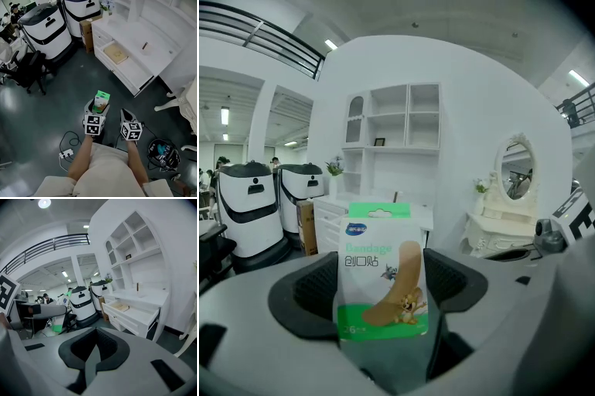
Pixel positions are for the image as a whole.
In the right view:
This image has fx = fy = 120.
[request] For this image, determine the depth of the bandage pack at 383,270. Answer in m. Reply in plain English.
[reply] Depth: 0.092 meters.
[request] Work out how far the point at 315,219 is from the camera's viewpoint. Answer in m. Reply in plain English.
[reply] 0.914 meters, roughly.
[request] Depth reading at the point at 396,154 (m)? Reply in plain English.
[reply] 1.252 meters.
